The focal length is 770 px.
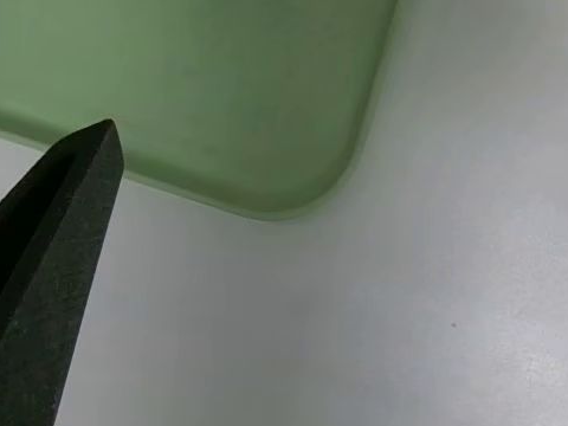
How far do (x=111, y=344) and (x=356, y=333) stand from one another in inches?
3.75

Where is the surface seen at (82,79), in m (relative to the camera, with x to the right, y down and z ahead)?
(-0.074, -0.049, 0.289)

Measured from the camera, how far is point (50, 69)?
0.291 m

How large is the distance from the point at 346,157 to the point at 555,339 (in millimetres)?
97

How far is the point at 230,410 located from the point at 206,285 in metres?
0.048

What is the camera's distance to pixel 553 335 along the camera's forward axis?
26.4cm

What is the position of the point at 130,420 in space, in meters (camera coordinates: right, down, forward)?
(-0.058, 0.080, 0.306)

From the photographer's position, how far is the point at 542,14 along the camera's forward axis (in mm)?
250

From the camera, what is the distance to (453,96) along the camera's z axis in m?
0.261

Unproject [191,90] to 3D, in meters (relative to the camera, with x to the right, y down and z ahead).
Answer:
(-0.033, -0.045, 0.280)

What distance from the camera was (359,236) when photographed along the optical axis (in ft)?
0.902

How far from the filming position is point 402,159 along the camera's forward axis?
0.268 metres

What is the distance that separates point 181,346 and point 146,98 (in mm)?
94

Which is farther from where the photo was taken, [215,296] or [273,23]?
[215,296]

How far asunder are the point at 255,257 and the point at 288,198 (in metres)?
0.026

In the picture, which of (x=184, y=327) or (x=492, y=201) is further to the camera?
(x=184, y=327)

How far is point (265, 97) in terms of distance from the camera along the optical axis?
0.274 m

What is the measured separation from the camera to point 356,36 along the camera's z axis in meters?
0.264

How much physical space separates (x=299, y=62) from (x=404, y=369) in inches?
4.59

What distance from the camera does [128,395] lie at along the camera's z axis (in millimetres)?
305
